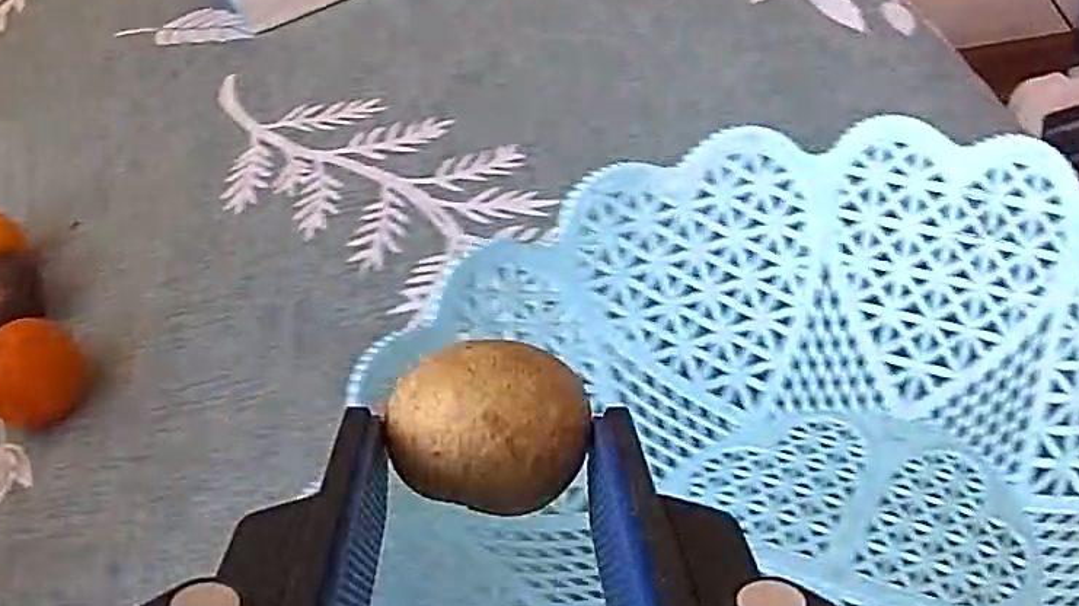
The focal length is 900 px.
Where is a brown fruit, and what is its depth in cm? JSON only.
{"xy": [485, 426], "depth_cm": 11.6}
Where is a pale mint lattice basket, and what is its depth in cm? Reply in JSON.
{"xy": [986, 405], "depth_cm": 20.4}
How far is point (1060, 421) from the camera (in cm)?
18.6
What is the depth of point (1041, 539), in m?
0.17
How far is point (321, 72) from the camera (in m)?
0.42
